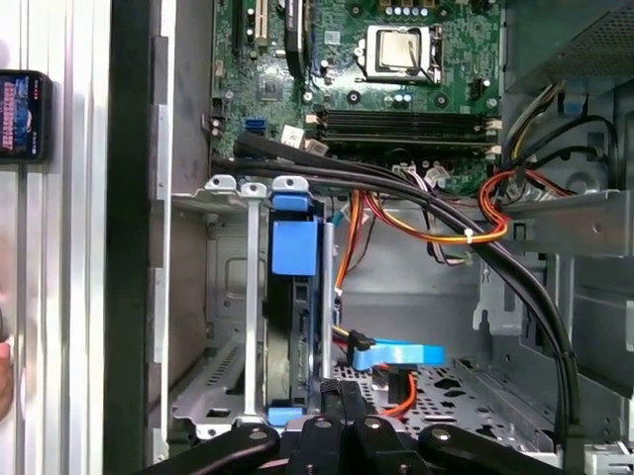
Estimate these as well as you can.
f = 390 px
The distance from the camera to the spot at column 263, row 312 is 19.6cm.
The distance from the camera to the spot at column 27, row 377 is 34.9cm.
The distance from the camera to the spot at column 616, row 68 is 29.1cm.
The distance from the camera to the spot at column 332, row 167 is 26.4cm.
